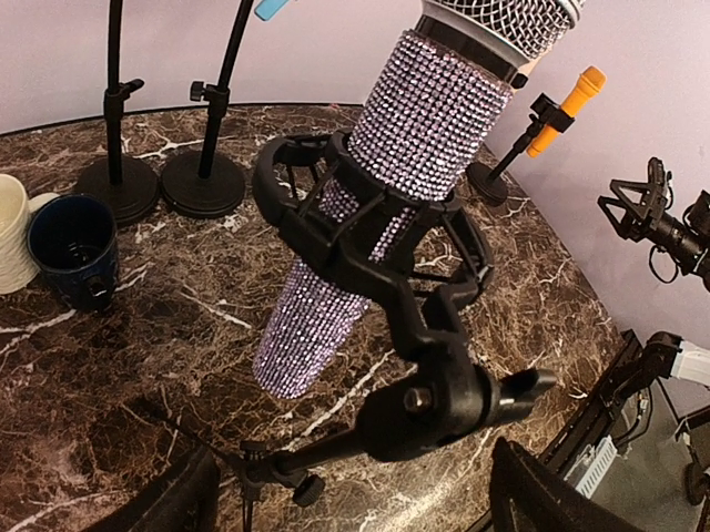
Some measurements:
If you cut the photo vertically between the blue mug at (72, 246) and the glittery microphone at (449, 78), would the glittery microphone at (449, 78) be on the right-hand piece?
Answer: yes
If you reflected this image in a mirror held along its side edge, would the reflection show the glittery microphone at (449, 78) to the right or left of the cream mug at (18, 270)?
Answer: left
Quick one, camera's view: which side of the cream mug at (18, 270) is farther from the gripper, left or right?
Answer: left
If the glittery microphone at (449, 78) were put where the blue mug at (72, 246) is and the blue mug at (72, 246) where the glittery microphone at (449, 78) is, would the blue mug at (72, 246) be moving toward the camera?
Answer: yes
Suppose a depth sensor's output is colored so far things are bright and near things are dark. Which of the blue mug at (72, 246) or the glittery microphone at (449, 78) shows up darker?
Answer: the glittery microphone
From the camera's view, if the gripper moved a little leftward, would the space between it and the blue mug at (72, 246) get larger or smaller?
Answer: smaller
